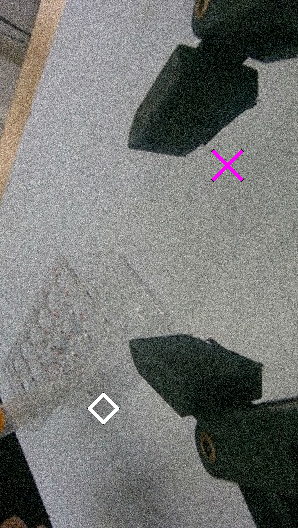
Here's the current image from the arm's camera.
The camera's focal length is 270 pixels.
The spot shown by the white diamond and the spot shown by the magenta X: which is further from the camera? spot shown by the white diamond
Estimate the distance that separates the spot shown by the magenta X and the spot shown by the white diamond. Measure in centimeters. 27.4
